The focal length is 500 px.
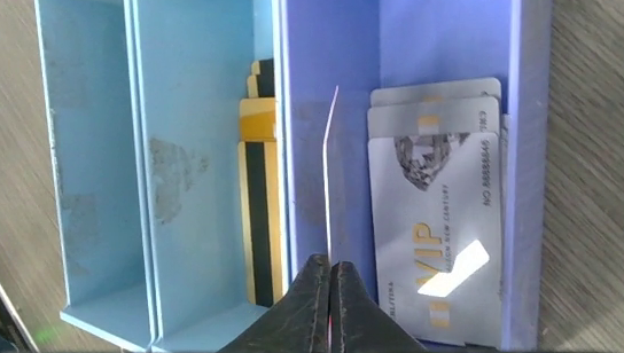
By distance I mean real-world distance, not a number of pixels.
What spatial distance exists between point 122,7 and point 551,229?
0.756ft

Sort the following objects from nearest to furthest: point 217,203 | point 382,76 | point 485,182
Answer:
point 485,182 → point 382,76 → point 217,203

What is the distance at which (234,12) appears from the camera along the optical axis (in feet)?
0.801

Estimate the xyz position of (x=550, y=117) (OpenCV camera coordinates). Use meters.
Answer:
(0.091, -0.023, 0.186)

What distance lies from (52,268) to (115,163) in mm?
198

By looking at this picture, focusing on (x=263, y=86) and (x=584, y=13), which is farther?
(x=263, y=86)

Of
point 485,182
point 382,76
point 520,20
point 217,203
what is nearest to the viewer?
point 520,20

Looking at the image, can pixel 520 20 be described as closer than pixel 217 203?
Yes

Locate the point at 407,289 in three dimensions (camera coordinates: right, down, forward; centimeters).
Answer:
(4.2, 4.9, 21.0)

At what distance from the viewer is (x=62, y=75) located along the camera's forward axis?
255 mm

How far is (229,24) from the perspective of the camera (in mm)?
242

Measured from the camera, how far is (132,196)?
0.909 feet

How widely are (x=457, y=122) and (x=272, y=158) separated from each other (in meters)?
0.092

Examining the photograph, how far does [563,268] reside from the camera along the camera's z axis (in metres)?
0.189

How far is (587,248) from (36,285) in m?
0.429

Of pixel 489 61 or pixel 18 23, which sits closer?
pixel 489 61

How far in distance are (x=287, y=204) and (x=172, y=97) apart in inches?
3.24

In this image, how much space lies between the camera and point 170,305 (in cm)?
22.4

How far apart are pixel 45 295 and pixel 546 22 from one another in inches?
16.88

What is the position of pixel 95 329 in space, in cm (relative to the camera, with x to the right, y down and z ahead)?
(-10.5, 7.5, 24.2)

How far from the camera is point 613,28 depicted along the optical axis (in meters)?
0.171

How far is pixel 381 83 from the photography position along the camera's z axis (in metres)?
0.218

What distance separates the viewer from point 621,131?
0.566 ft
